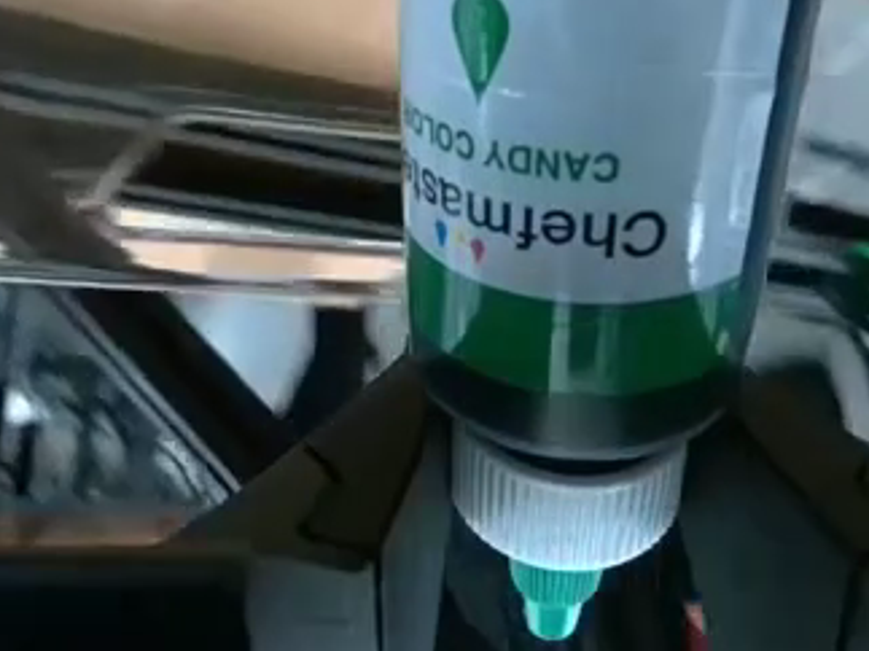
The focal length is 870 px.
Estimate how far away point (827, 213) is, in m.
0.410
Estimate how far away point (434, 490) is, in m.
0.081
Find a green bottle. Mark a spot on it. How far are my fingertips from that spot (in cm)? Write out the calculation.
Where the fingertips would meet: at (554, 376), depth ≈ 11.0 cm
Green bottle: at (606, 108), depth ≈ 7.0 cm
Ahead = object depth - fingertip depth = 7.0 - 11.0 = -4.0 cm
Right of the fingertips ≈ 0.1 cm
Down from the fingertips ≈ -2.8 cm
Straight-line distance = sqrt(ahead^2 + right^2 + down^2) = sqrt((-4.0)^2 + 0.1^2 + (-2.8)^2) = 4.9 cm
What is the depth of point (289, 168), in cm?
31.7
